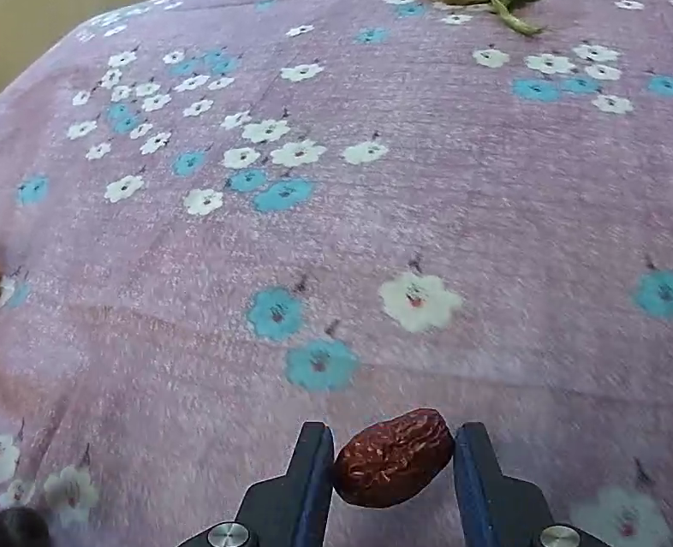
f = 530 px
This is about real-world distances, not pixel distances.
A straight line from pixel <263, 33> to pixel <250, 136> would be 15.2 centimetres long.
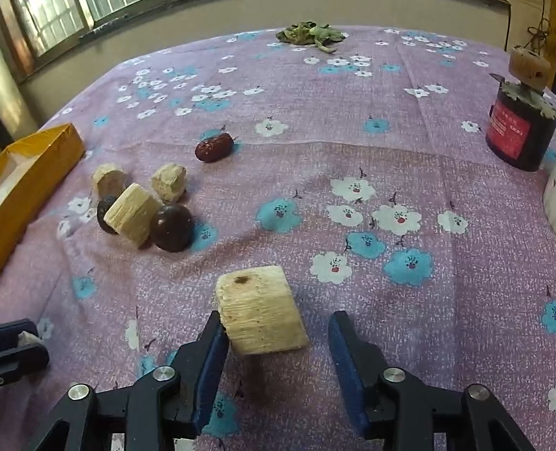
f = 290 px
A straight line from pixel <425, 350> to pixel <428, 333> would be 0.8 centimetres long.
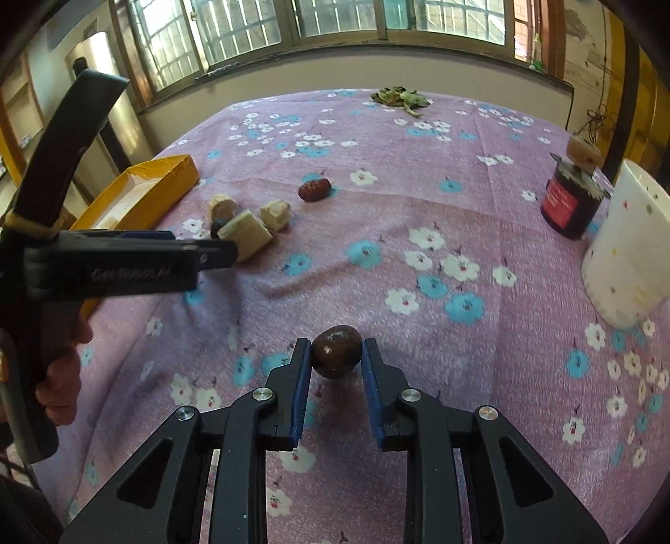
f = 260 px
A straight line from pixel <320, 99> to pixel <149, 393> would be 57.4 centimetres long.
